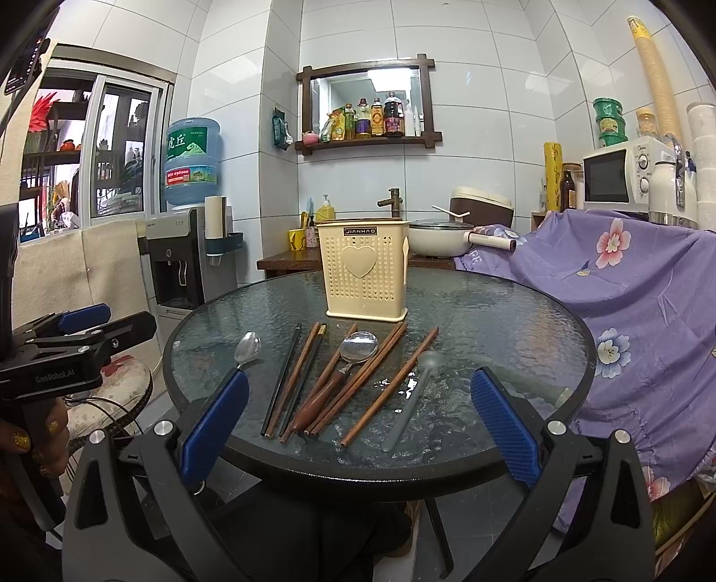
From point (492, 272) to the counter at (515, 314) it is 484 mm.
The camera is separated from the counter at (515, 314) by 436 mm.
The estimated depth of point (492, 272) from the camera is 873 mm.
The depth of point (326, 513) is 205 mm.
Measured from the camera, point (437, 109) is 1188 mm away.
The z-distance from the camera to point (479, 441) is 182 mm.
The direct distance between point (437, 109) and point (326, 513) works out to 1594 mm.
